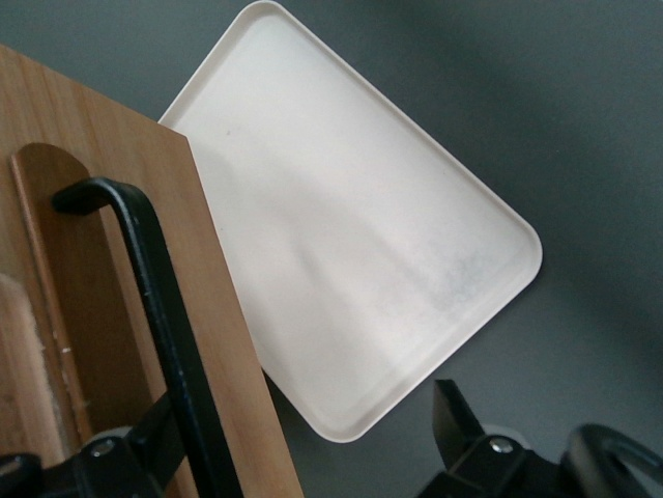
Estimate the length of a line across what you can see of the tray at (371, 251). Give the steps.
True span ≈ 38.2 cm
Opposite edges: (183, 89), (448, 354)
Apparent span = √((448 − 183)² + (354 − 89)²) = 375 px
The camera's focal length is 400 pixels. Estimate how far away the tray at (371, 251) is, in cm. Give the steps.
Distance from the camera = focal length × true span ÷ apparent span = 400 × 38.2 ÷ 375 = 40.7 cm
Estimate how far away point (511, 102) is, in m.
0.34
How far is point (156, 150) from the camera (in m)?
0.22
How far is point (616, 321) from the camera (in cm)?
31.5
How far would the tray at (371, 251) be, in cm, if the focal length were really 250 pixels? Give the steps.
Distance from the camera = focal length × true span ÷ apparent span = 250 × 38.2 ÷ 375 = 25.5 cm
